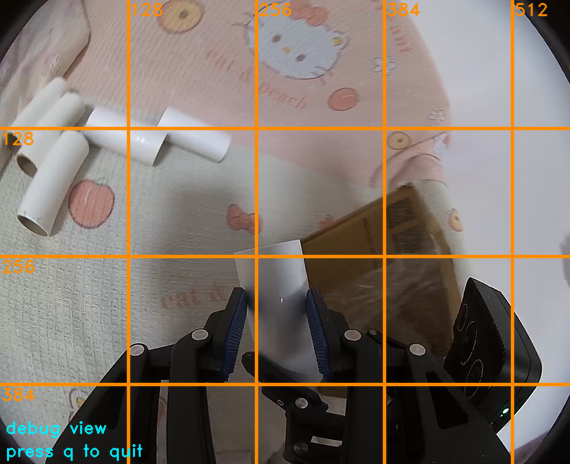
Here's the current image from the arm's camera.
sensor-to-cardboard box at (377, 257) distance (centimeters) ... 22
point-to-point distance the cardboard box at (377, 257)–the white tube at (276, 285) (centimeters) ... 15
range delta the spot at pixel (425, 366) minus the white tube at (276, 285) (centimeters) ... -6
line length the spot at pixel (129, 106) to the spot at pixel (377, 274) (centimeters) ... 37
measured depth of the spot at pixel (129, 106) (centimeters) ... 19
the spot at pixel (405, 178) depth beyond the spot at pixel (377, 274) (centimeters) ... 24
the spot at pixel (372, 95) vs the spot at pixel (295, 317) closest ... spot at pixel (295, 317)
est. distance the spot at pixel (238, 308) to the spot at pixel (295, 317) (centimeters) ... 4
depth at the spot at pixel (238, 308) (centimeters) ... 10
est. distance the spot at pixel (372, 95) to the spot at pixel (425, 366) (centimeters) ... 47
